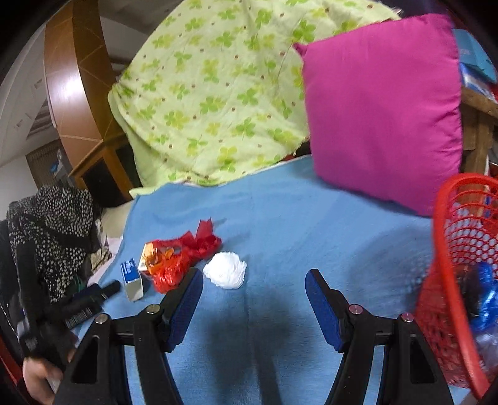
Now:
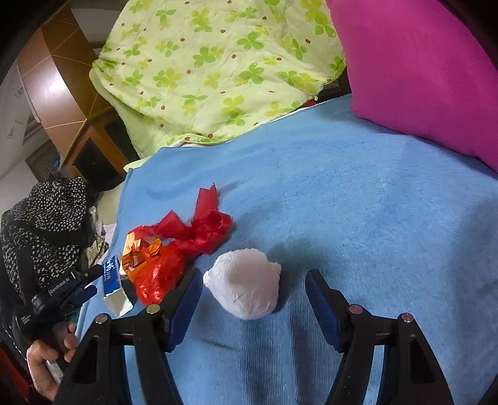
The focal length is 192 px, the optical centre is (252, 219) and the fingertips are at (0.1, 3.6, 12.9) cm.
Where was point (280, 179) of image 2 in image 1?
[253, 219]
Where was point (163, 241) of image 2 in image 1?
[175, 250]
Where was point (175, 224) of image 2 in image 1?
[190, 238]
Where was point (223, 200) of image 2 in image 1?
[215, 229]
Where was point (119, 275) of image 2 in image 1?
[139, 270]
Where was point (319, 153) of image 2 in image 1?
[281, 203]
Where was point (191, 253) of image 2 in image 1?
[194, 259]
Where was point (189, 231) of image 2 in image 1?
[196, 244]
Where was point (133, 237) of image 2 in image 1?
[152, 246]
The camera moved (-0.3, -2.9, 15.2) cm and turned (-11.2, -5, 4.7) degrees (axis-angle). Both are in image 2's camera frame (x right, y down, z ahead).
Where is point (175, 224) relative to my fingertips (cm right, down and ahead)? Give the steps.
Match in image 1: (190, 238)
Lens distortion: small
With the camera's turn undone = (190, 238) rotated by (11.2, 5, -4.7) degrees = (208, 205)
Disparity in x = 208 − 175 = 33 px
Pixels from centre = 208 − 252 = -44 px
Depth = (focal length × move right − pixels from centre × move ahead) / disparity = (192 × (-0.3) − (-44) × 15.2) / 33 = (-57.6 − (-668.8)) / 33 = 611.2 / 33 = 18.5 cm
Right of the camera ≈ -7.8 cm
Down from the camera ≈ 0.4 cm
From the fingertips = (right, down, depth) − fingertips = (-7.8, 0.4, 18.5) − (0.1, 3.6, 12.9) = (-7.9, -3.2, 5.6) cm
Would closing now pinch that exact spot? no
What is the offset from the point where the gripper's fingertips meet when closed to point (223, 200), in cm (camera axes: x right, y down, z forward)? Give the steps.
Match in image 1: (215, 229)
Lens distortion: small
With the camera's turn undone = (215, 229) rotated by (11.2, 5, -4.7) degrees = (231, 194)
Disparity in x = 231 − 223 = 8 px, too small to triangulate
Depth ≈ 29.6 cm
Right of the camera = (x − centre x) × depth / focal length = (223 − 252) × 29.6 / 192 = -4.5 cm
Down from the camera = (y − centre y) × depth / focal length = (200 − 219) × 29.6 / 192 = -2.9 cm
From the fingertips = (right, down, depth) − fingertips = (-4.5, -2.9, 29.6) − (0.1, 3.6, 12.9) = (-4.6, -6.5, 16.7) cm
Would closing now pinch that exact spot? no
